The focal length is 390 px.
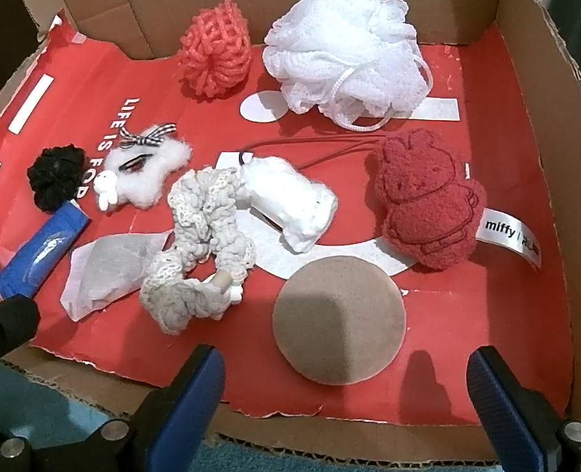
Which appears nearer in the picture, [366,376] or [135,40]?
[366,376]

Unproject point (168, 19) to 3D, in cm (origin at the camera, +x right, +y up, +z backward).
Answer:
(-10.4, 17.5, -27.2)

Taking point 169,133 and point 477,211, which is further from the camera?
point 169,133

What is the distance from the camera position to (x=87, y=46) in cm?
28.7

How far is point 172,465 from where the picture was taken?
0.235ft

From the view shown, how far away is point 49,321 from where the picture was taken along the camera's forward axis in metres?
0.185

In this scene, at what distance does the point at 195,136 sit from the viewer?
237mm

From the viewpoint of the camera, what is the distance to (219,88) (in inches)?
9.61

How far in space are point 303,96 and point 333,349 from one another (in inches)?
4.95

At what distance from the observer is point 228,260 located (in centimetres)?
16.7

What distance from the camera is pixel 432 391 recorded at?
0.450 feet

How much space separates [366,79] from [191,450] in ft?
0.579

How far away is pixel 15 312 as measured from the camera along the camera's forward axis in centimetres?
12.0

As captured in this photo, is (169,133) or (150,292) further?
(169,133)

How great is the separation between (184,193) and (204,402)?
0.348ft

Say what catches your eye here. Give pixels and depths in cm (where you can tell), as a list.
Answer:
- cream crochet scrunchie [201, 251]: 17.6 cm
- red bunny plush [429, 206]: 14.9 cm
- white bath pouf [347, 48]: 17.9 cm
- tan felt disc [341, 326]: 15.1 cm
- open cardboard tray [549, 55]: 13.3 cm
- coral mesh pouf [214, 52]

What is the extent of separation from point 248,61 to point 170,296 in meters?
0.158

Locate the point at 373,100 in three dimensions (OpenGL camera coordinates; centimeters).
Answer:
(4.1, 6.9, -18.8)
